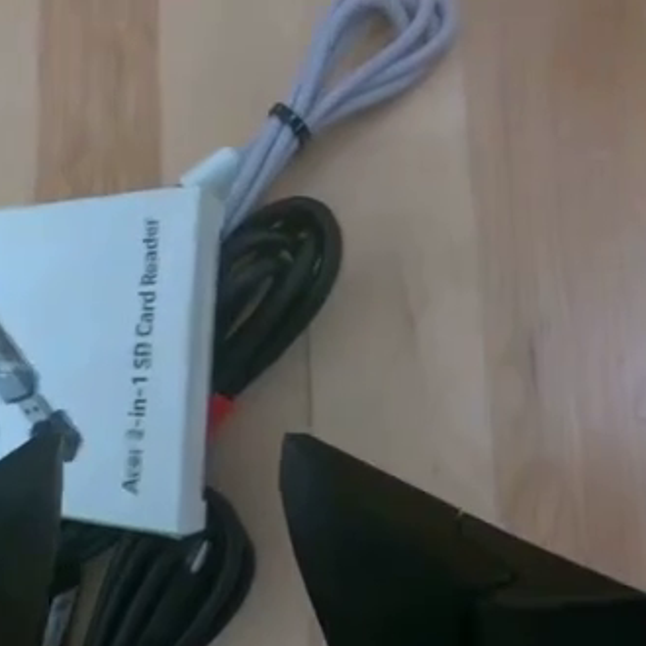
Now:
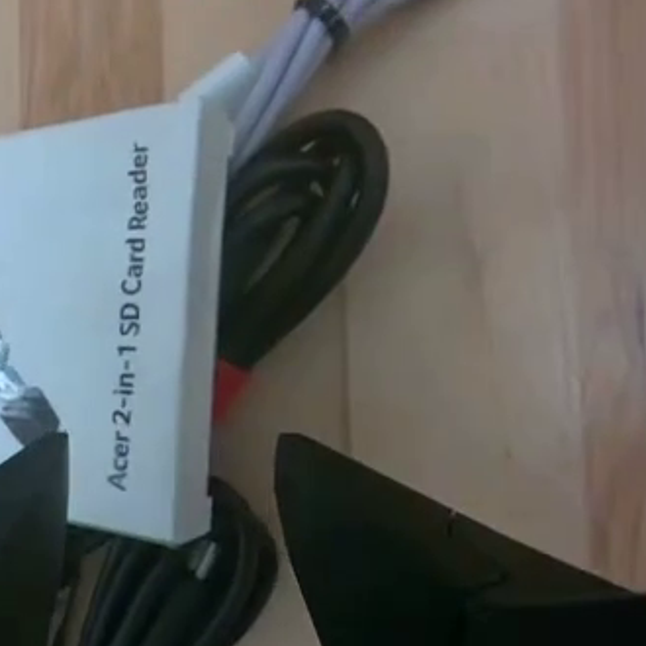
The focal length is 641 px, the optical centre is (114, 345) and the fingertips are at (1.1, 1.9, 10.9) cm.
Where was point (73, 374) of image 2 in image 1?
[93, 399]
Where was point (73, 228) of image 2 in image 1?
[94, 281]
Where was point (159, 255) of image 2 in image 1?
[167, 305]
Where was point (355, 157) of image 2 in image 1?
[317, 233]
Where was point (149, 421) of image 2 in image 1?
[159, 437]
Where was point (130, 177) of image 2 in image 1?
[143, 243]
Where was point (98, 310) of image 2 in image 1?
[115, 348]
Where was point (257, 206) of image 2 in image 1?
[240, 268]
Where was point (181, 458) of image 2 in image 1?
[185, 467]
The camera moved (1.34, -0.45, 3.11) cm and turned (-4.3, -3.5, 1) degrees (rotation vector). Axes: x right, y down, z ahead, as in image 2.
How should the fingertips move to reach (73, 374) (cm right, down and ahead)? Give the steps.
Match in image 1: (93, 399)
Lens distortion: small
With the camera's turn undone = (93, 399) rotated by (4.3, 3.5, -1) degrees = (133, 351)
Shift in x = 133 - 73 = 60 px
Pixels from centre = 133 - 114 = 19 px
Depth = (focal length · move right - pixels from centre · move ahead) / shift = (641 · 1.34 - 19 · 3.11) / 60 = (858.94 - 59.09) / 60 = 799.85 / 60 = 13.3 cm
Right of the camera = (x - centre x) · depth / focal length = (73 - 114) · 13.3 / 641 = -0.9 cm
Down from the camera = (y - centre y) · depth / focal length = (374 - 345) · 13.3 / 641 = 0.6 cm
From the fingertips = (right, down, depth) - fingertips = (-0.9, 0.6, 13.3) - (1.1, 1.9, 10.9) = (-2.0, -1.3, 2.4) cm
Would the fingertips close on that exact spot? no
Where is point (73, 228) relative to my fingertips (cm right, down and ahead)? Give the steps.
Match in image 1: (94, 281)
Lens distortion: small
With the camera's turn undone = (94, 281) rotated by (4.3, 3.5, -1) degrees = (132, 232)
Shift in x = 132 - 73 = 59 px
Pixels from centre = 132 - 114 = 18 px
Depth = (focal length · move right - pixels from centre · move ahead) / shift = (641 · 1.34 - 18 · 3.11) / 59 = (858.94 - 55.98) / 59 = 802.96 / 59 = 13.6 cm
Right of the camera = (x - centre x) · depth / focal length = (73 - 114) · 13.6 / 641 = -0.9 cm
Down from the camera = (y - centre y) · depth / focal length = (228 - 345) · 13.6 / 641 = -2.5 cm
From the fingertips = (right, down, depth) - fingertips = (-0.9, -2.5, 13.6) - (1.1, 1.9, 10.9) = (-2.0, -4.4, 2.7) cm
Would the fingertips close on that exact spot? no
